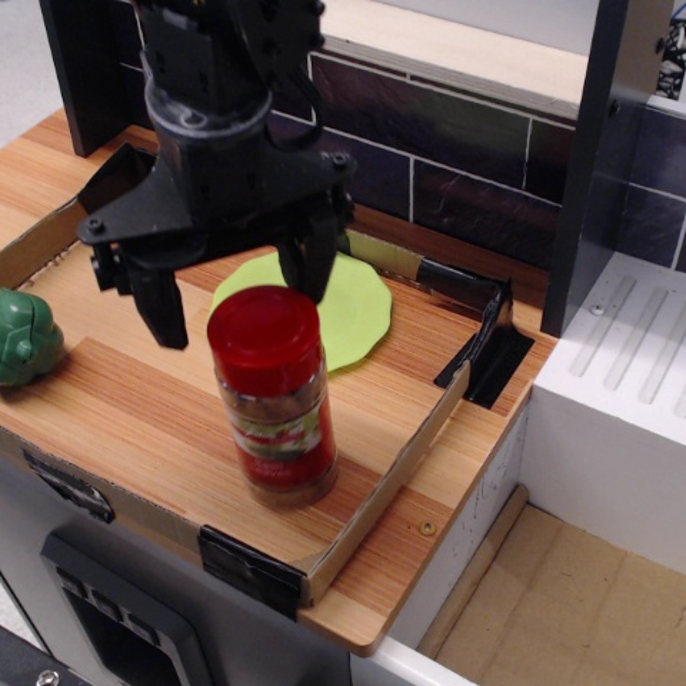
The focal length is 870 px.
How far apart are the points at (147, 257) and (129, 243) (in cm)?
0.8
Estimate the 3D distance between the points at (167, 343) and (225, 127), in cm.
10.8
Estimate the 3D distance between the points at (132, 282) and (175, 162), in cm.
4.6
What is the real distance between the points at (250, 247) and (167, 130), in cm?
7.3
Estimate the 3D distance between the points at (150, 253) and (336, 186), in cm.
7.4
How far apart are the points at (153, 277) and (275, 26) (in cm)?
10.3
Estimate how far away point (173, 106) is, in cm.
26.9
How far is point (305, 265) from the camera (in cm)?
34.1
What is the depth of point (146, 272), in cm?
30.7
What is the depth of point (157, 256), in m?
0.315
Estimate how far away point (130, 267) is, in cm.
30.7
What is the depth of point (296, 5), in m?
0.254
